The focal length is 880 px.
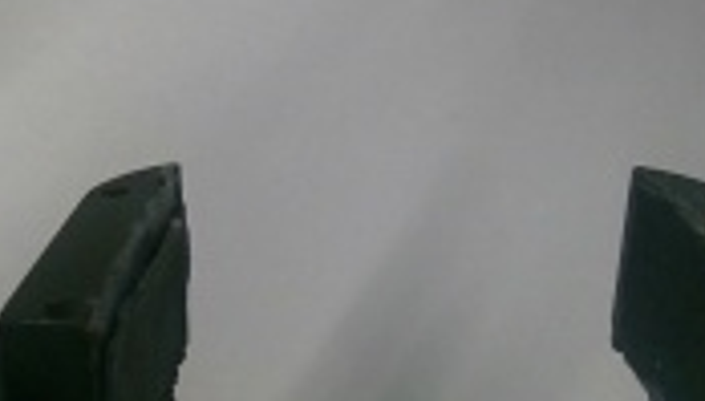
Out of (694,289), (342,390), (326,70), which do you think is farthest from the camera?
(326,70)

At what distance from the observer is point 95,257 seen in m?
0.080

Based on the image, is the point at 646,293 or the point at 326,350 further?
the point at 326,350

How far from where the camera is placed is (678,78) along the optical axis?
21.4 cm

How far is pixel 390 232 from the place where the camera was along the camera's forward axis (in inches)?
7.17

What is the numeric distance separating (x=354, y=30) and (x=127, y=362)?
14.6 cm

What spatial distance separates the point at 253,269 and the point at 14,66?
73mm

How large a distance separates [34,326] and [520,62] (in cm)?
16.2

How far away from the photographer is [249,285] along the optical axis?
17.2cm

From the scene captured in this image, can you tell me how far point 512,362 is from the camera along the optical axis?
170mm

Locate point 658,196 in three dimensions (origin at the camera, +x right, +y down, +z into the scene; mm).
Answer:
(32, 0, 93)

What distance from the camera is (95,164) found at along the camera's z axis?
183mm

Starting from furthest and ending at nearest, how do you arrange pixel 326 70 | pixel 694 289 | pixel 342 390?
pixel 326 70 → pixel 342 390 → pixel 694 289

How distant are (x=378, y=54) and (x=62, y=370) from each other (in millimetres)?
148

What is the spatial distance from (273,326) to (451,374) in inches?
1.38

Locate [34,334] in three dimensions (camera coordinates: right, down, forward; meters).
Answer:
(-0.025, 0.011, 0.070)

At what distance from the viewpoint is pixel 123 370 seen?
7.5 centimetres

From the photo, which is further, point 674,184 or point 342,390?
point 342,390

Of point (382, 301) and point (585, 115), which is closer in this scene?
point (382, 301)

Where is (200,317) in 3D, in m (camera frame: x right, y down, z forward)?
(-0.029, 0.022, 0.168)

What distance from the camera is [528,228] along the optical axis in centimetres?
18.7

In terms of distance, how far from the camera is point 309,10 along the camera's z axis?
21.2 centimetres

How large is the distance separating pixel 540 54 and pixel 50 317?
0.165 metres
